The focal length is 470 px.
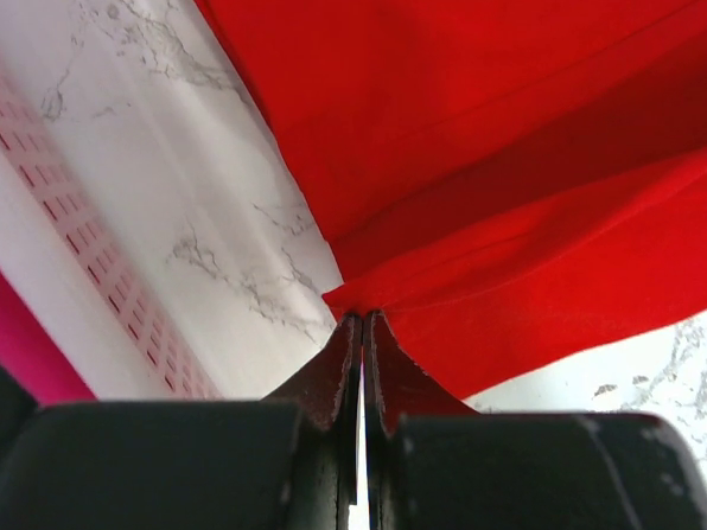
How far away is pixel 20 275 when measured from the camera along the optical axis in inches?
3.67

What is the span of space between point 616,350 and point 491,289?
0.080 meters

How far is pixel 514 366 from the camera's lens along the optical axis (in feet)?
0.768

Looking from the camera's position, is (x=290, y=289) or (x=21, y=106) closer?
(x=21, y=106)

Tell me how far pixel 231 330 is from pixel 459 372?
11.3cm

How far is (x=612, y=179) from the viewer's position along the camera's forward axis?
205 millimetres

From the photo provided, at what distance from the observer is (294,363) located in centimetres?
22.5

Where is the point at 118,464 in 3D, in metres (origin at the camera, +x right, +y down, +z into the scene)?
(-0.016, 0.013, 0.032)

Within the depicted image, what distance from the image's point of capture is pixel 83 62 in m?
0.176

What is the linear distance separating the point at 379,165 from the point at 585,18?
0.339ft

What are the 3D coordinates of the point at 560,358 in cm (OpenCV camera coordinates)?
(10.6, 4.8, 23.5)

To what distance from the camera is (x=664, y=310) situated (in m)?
0.229

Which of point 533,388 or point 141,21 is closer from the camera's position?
point 141,21

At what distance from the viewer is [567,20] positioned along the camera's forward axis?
184mm

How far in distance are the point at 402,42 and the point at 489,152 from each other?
60 millimetres

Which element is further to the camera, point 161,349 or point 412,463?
point 161,349

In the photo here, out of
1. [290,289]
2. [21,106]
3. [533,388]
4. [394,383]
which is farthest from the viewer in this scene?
[533,388]

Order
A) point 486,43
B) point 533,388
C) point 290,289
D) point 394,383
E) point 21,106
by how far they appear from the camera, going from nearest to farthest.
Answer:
1. point 394,383
2. point 21,106
3. point 486,43
4. point 290,289
5. point 533,388

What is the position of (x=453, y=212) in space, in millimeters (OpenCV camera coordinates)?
(44, -23, 202)

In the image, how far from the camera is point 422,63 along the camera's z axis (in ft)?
0.610

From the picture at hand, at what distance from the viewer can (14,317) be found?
100 mm

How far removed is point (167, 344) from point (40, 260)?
92 millimetres

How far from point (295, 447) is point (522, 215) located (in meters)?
0.190
